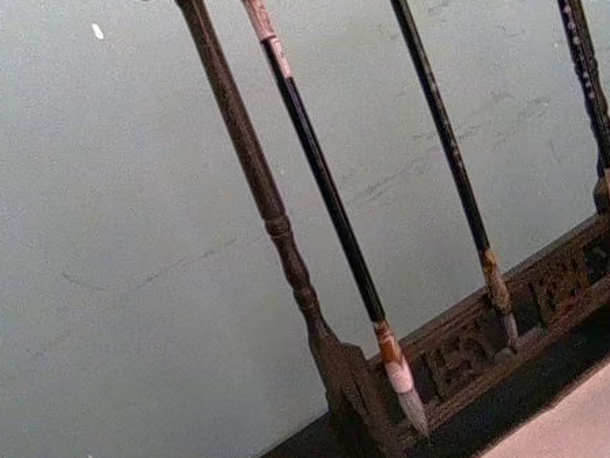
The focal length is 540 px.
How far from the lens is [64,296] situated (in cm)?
38.8

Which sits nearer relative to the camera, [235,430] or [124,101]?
[124,101]

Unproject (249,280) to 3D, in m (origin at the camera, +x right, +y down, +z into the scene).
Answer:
(-0.048, 0.044, 0.452)

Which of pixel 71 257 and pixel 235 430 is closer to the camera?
pixel 71 257

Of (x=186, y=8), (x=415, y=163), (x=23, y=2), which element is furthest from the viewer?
(x=415, y=163)

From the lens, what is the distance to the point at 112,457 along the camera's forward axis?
16.26 inches

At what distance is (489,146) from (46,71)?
405 mm

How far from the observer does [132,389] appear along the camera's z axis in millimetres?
416

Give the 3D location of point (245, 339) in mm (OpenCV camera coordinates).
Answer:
(-52, 94, 455)

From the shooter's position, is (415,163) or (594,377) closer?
(594,377)

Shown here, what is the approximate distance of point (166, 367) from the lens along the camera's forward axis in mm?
427

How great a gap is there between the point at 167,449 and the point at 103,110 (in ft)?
0.906

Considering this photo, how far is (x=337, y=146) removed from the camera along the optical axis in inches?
18.71

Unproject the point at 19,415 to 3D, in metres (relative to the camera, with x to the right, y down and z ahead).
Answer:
(-0.213, 0.139, 0.380)

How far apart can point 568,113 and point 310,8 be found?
308mm

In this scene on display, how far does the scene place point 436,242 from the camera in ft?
1.741

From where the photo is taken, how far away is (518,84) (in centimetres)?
55.2

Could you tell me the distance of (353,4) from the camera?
0.472 metres

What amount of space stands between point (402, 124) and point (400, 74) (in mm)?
45

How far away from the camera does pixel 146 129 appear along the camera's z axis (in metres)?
0.406

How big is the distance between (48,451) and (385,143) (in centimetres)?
38.1

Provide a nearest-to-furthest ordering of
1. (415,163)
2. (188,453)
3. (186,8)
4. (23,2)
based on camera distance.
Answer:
(186,8), (23,2), (188,453), (415,163)

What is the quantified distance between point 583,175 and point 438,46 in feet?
0.760
